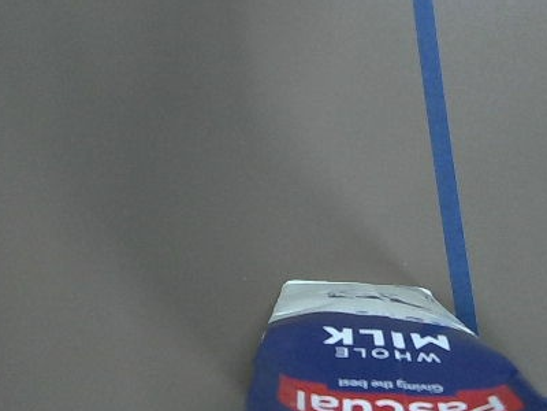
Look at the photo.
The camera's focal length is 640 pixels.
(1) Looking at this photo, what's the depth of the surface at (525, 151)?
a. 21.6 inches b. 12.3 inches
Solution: b
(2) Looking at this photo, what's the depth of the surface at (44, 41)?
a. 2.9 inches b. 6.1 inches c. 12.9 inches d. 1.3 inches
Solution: c
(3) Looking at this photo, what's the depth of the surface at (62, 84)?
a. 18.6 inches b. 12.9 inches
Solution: b
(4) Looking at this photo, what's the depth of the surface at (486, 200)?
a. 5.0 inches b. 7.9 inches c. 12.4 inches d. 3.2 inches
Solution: c
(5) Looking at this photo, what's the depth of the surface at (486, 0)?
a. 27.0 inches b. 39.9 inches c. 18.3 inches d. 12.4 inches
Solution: d
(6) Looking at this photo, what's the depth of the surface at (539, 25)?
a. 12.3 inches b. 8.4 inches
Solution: a
